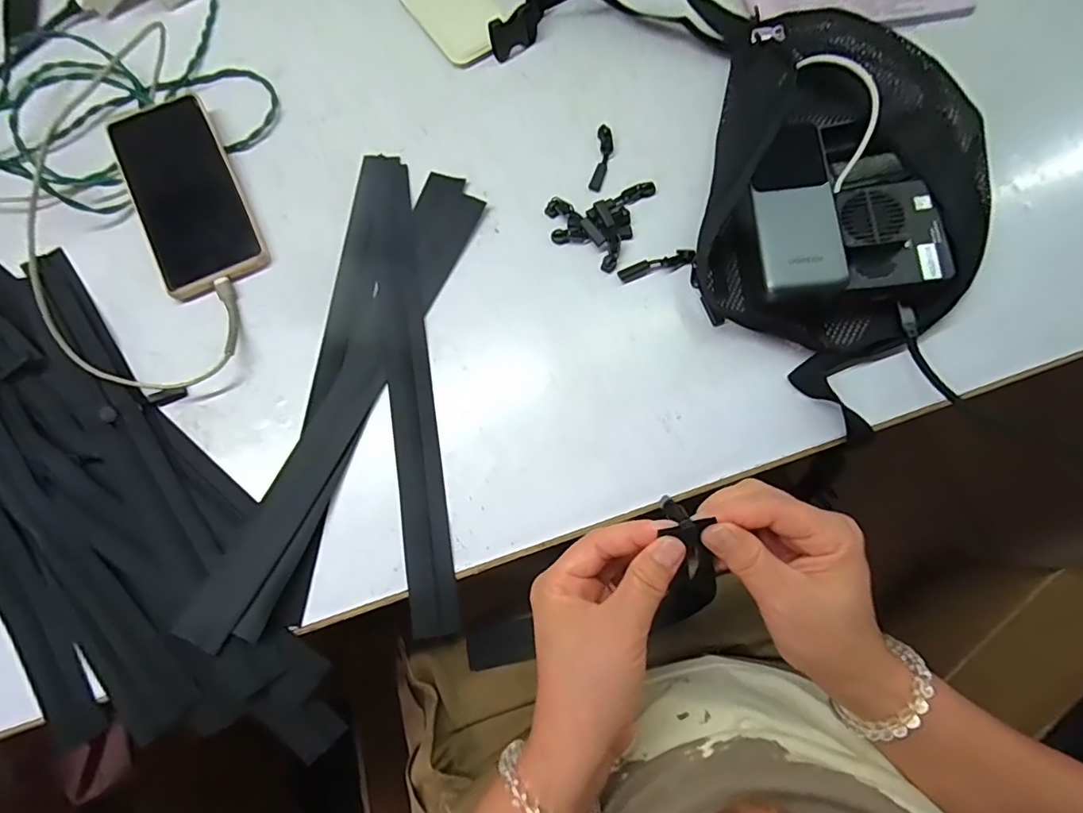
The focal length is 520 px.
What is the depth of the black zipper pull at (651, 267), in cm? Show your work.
Opposite edges: (617, 276), (695, 253)
True span across the view ≈ 6.1 cm
Span in pixels = sqrt((695 - 617)^2 + (276 - 253)^2) = 81 px
Distance = focal length * true span / span in pixels = 520 * 6.1 / 81 = 39.2 cm
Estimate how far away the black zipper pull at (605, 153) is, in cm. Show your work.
Opposite edges: (608, 126), (596, 192)
True span across the view ≈ 5.4 cm
Span in pixels = sqrt((608 - 596)^2 + (192 - 126)^2) = 67 px
Distance = focal length * true span / span in pixels = 520 * 5.4 / 67 = 41.9 cm
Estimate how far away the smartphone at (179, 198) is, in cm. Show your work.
Opposite edges: (136, 112), (210, 291)
True span across the view ≈ 15.2 cm
Span in pixels = sqrt((210 - 136)^2 + (291 - 112)^2) = 194 px
Distance = focal length * true span / span in pixels = 520 * 15.2 / 194 = 40.7 cm
